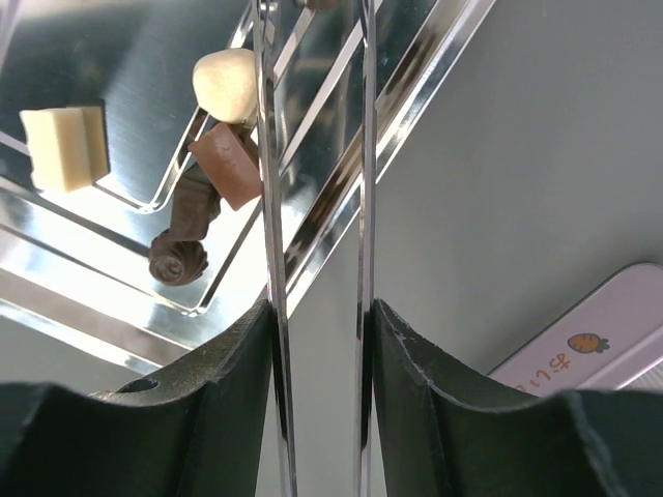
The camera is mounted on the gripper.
I'd like the distance from the camera to the pink box at (591,331). I need it in mm. A rough figure will do.
Answer:
222 millimetres
I'd like the distance from the camera to the tray at (414,93). I need it in mm. A rough figure will do.
Answer:
188 millimetres
I'd like the distance from the camera to the cream block at (64,148). I need it in mm. A rough figure will do.
Answer:
174 millimetres
I'd like the distance from the camera to the point at (24,52). I need it in mm. A rough figure will do.
Answer:
177 millimetres
